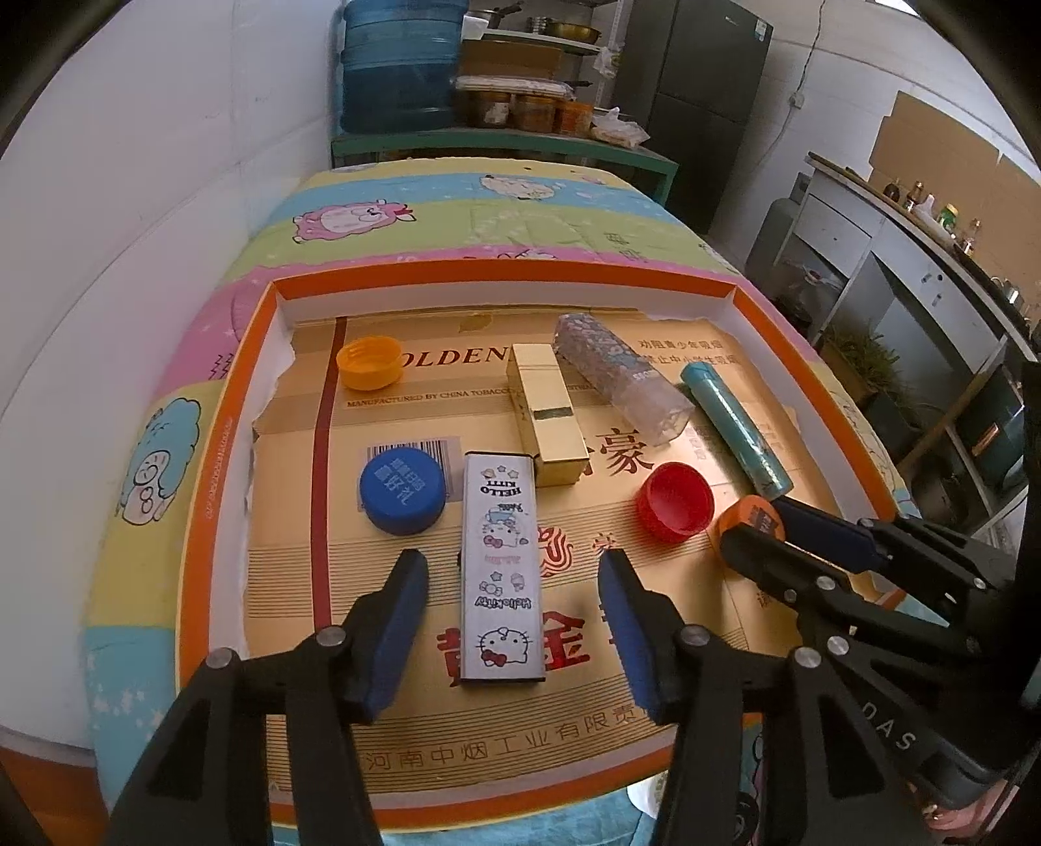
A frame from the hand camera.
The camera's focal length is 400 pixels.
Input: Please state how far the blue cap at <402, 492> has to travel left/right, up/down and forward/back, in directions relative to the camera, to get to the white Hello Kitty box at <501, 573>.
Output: right: 33mm, down: 24mm, back: 8mm
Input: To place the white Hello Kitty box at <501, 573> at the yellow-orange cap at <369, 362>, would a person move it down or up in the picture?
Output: up
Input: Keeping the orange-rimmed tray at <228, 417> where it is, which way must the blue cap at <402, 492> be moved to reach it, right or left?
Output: left
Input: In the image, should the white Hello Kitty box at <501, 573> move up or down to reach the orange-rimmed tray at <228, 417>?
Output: up
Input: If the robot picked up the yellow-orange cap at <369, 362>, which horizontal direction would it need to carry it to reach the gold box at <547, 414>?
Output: right
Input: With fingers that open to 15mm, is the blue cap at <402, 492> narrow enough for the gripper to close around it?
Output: no
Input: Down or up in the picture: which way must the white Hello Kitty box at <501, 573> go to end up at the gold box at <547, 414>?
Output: up
